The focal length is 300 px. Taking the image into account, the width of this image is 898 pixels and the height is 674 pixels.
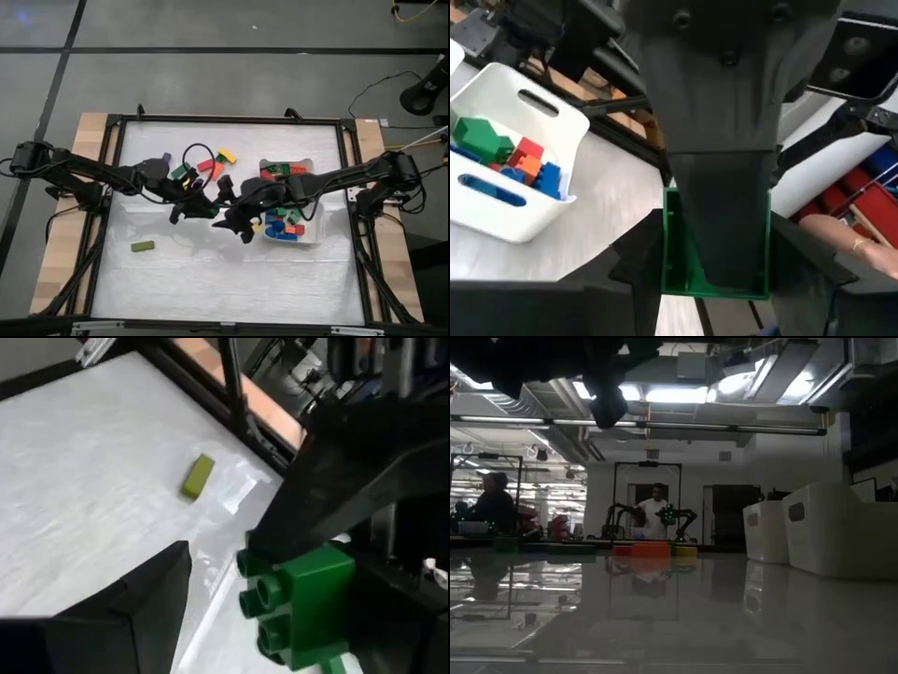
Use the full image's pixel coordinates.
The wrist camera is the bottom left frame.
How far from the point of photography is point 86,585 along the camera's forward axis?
0.944 feet

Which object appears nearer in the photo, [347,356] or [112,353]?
[347,356]

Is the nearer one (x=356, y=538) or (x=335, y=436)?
(x=335, y=436)

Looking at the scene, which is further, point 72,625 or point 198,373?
point 198,373

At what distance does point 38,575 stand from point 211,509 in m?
0.214

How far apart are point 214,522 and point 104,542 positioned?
14.3cm

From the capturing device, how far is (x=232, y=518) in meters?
0.425

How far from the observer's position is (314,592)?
0.082 metres

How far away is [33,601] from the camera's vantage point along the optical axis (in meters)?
0.260

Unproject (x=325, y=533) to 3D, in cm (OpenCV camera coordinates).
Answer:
(3.0, 0.8, 8.9)

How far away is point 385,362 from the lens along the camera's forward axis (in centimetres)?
11.7

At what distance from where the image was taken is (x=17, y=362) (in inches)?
14.85

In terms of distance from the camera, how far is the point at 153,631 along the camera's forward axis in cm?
7.2

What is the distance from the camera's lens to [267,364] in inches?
96.08

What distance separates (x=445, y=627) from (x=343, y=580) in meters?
0.033

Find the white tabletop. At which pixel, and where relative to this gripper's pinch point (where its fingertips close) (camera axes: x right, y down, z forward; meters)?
(39, 497), offset (-0.199, -0.028, 0.199)

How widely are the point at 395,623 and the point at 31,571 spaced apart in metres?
0.296

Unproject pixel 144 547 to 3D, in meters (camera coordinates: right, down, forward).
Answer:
(-0.088, 0.046, 0.337)
